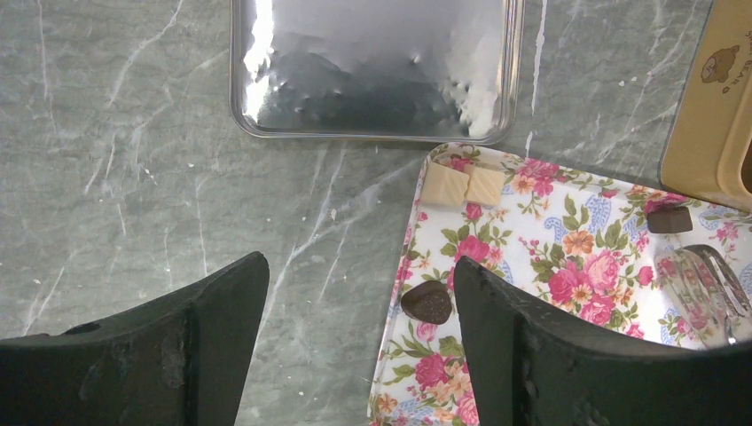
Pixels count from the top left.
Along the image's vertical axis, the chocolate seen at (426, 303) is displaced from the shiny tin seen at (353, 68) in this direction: down.
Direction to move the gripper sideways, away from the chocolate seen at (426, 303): left.
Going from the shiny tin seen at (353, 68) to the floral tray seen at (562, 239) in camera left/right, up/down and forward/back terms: 15.4 centimetres to the right, 11.3 centimetres down and 3.7 centimetres forward.
